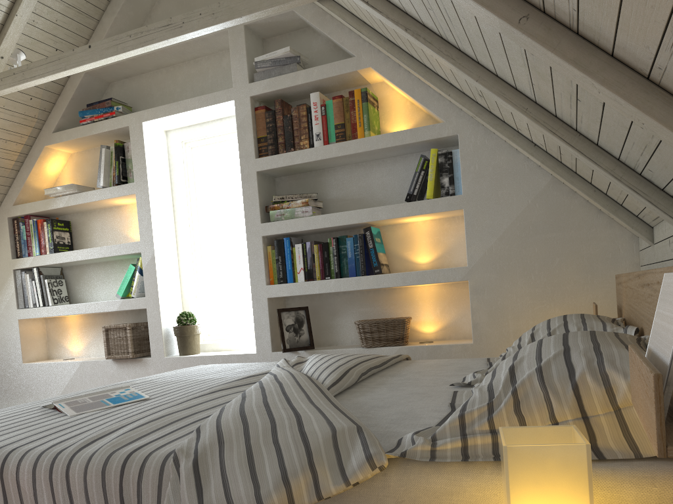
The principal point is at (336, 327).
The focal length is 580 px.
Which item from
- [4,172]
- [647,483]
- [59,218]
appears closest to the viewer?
[647,483]

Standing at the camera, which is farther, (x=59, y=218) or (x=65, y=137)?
(x=59, y=218)

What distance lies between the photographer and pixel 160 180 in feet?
11.0

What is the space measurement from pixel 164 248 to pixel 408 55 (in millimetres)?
1821

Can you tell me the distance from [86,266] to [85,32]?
1.37m

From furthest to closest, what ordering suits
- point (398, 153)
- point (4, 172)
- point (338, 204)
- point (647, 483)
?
point (4, 172) → point (338, 204) → point (398, 153) → point (647, 483)

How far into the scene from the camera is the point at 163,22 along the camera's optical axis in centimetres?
249

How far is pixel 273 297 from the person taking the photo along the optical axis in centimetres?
300

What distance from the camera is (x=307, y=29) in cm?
303

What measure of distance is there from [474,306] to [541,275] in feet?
1.02

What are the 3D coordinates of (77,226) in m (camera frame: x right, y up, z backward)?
(-1.67, 0.65, -3.73)

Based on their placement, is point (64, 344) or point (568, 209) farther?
point (64, 344)

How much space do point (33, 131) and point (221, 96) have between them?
1.31m

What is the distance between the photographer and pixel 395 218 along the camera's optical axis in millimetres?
2732

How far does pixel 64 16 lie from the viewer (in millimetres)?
3115

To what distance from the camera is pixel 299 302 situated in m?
3.16

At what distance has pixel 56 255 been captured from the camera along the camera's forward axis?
3.54 metres

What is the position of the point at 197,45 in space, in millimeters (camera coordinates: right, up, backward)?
(-753, 1526, -3129)

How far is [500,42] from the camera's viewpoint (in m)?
1.19

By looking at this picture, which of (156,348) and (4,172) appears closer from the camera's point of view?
(156,348)

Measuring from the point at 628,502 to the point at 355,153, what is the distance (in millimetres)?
2290

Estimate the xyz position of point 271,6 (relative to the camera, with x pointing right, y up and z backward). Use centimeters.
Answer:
(-26, 128, -230)

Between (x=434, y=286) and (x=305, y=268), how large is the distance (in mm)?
656
